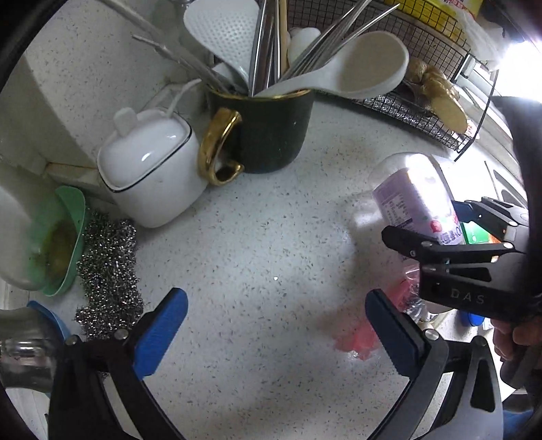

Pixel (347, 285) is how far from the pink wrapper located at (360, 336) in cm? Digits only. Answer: 4
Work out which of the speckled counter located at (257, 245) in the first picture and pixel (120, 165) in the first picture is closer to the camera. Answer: pixel (120, 165) in the first picture
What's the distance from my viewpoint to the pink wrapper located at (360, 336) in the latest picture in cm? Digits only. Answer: 13
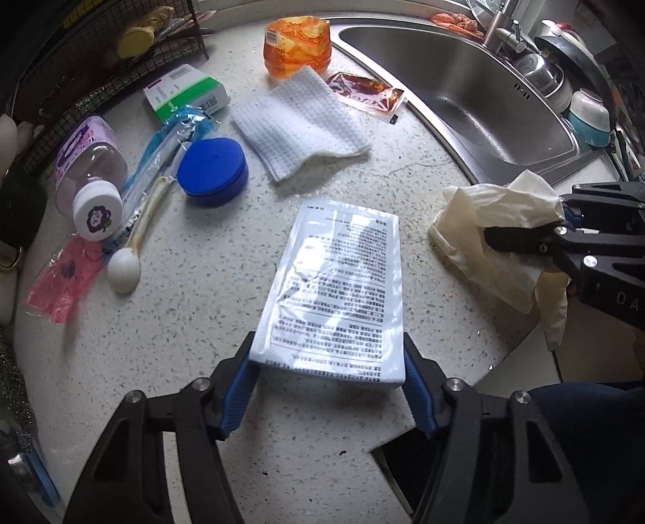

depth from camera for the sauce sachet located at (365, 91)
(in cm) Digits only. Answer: 17
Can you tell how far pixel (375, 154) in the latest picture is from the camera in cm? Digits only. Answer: 15
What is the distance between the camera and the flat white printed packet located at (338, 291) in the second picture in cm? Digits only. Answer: 10
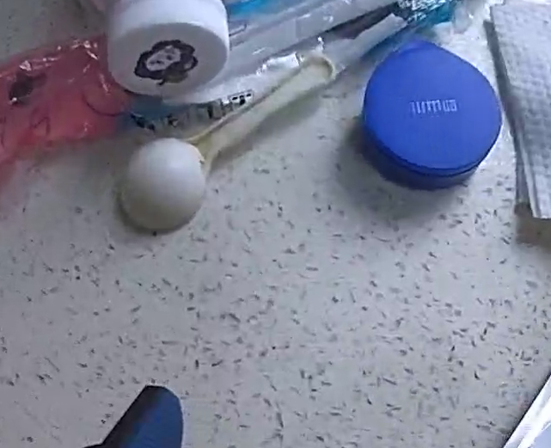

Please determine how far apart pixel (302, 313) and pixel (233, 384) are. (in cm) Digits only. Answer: 3
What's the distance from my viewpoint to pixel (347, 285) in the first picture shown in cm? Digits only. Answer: 15
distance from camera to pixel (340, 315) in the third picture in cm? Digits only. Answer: 15
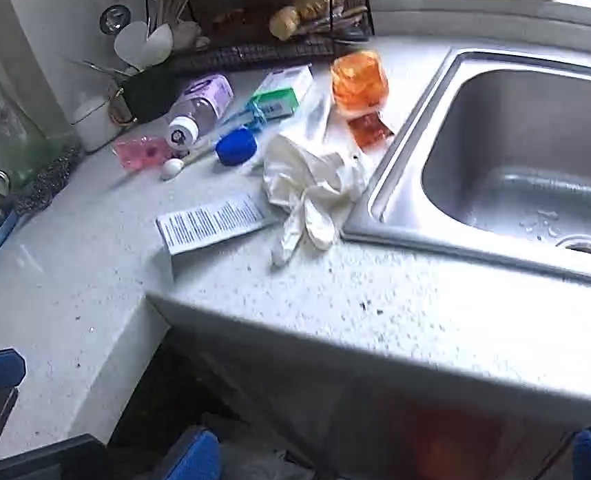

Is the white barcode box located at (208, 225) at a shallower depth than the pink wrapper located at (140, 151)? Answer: Yes.
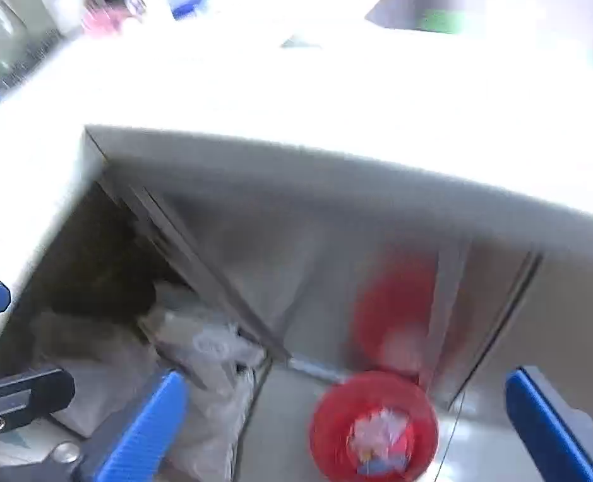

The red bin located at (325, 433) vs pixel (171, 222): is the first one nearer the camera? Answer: No.
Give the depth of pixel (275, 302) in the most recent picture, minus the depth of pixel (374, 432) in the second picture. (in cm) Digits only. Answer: 43
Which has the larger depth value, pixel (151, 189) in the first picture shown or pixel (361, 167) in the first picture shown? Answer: pixel (361, 167) in the first picture shown
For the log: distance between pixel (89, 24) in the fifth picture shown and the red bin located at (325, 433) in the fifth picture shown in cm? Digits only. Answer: 76
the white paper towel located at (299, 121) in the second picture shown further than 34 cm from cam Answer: No.
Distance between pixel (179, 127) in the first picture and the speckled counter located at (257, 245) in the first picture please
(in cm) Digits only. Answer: 10
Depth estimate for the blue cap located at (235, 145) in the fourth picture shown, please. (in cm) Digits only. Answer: 43
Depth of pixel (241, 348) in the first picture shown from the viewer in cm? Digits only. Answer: 13
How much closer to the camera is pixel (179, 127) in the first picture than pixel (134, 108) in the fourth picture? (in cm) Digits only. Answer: 50
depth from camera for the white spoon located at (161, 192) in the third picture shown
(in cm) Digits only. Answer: 16
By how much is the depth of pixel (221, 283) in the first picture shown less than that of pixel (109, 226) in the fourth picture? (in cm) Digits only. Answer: 30
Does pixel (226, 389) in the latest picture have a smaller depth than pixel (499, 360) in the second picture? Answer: No.
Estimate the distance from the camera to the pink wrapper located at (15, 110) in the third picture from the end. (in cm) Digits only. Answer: 16
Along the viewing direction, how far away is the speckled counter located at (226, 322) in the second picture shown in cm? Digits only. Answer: 12
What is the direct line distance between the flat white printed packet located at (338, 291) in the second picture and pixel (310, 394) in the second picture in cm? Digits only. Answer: 5
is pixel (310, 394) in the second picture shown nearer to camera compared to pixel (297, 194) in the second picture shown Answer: Yes.
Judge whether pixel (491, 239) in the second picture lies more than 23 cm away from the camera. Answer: No.
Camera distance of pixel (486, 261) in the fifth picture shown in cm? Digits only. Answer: 23
